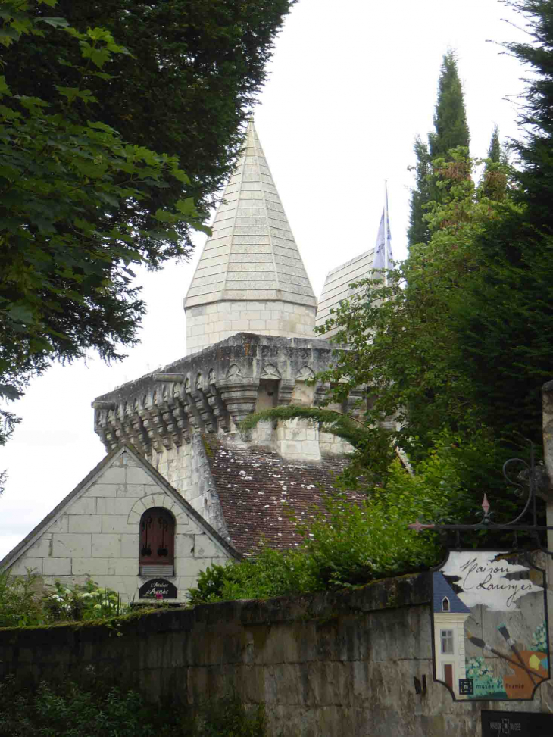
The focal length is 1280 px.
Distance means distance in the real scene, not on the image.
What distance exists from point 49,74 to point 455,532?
731 cm

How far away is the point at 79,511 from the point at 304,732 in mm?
10552

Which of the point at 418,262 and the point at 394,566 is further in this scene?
the point at 418,262

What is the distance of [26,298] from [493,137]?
91.7 ft

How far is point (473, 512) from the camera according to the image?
358 inches

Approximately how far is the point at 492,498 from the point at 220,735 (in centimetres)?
357

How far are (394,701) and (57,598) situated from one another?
873cm

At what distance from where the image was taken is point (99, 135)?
900 centimetres

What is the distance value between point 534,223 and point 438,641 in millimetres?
4355

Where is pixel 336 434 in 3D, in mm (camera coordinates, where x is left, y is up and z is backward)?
(-977, -1069, -20766)

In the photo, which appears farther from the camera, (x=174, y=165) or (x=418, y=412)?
(x=418, y=412)

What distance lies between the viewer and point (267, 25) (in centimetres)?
1588

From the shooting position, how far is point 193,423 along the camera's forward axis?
102ft

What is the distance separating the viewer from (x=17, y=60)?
519 inches

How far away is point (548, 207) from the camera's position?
10750 mm

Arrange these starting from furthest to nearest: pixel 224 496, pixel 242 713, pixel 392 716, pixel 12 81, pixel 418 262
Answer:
pixel 224 496, pixel 418 262, pixel 12 81, pixel 242 713, pixel 392 716

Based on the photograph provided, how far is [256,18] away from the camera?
1542cm

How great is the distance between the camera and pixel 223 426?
1177 inches

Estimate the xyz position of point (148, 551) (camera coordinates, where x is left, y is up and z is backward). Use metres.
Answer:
(2.05, -2.93, -20.45)

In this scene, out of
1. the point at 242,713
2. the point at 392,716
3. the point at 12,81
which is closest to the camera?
the point at 392,716

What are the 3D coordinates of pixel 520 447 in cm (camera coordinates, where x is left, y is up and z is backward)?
(-176, -57, -927)

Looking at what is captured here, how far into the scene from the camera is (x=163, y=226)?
1243 centimetres

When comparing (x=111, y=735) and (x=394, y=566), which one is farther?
(x=111, y=735)
